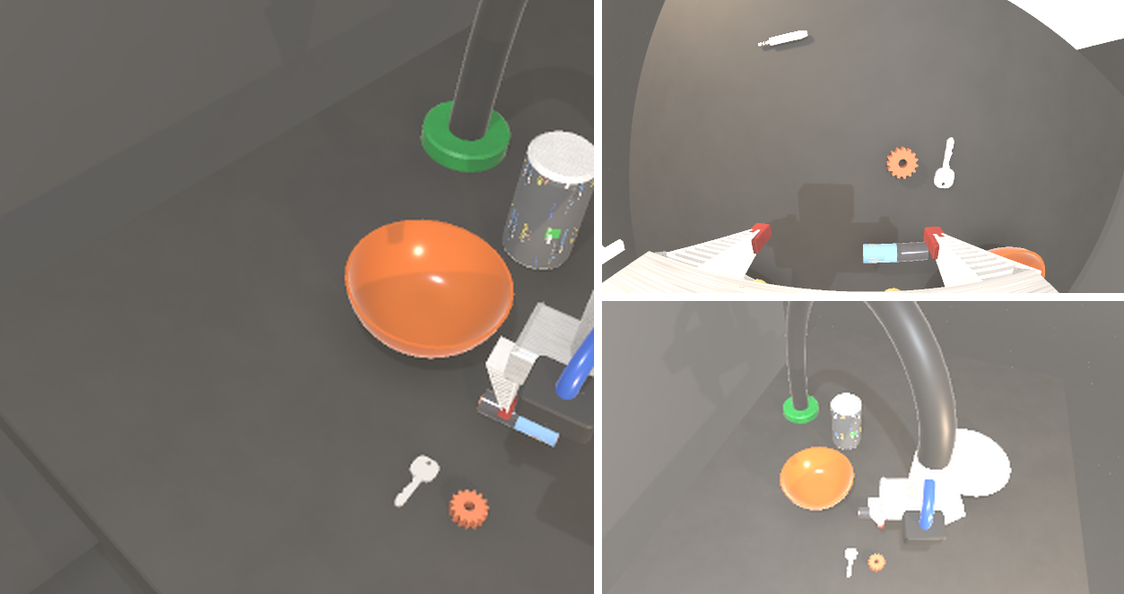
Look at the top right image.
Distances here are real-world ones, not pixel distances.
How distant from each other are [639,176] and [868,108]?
1.149 feet

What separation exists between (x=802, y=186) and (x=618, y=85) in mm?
1881

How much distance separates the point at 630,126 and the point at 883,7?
175.8cm

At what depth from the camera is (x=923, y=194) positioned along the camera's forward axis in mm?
239

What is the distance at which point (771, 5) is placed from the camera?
0.700ft

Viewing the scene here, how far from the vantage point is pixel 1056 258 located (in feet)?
0.836

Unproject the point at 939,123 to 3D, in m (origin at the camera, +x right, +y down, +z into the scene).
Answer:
(0.078, -0.024, 0.230)

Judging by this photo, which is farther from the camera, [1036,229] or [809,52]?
[1036,229]

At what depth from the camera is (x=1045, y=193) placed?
9.46 inches

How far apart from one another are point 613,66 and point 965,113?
215.6 cm

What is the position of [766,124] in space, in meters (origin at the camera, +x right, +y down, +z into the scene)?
(-0.100, -0.023, 0.230)

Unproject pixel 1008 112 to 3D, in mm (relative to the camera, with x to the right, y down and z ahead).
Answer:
(163, -38, 227)

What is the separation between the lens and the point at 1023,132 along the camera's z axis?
23.0cm

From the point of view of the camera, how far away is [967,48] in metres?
0.219

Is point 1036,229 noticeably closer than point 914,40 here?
No

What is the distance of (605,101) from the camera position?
0.991 m

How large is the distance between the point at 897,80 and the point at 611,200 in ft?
7.611

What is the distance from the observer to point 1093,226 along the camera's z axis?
249 millimetres

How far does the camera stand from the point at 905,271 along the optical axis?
25.2cm

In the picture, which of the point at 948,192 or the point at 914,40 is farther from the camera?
the point at 948,192

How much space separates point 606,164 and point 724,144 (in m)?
2.028
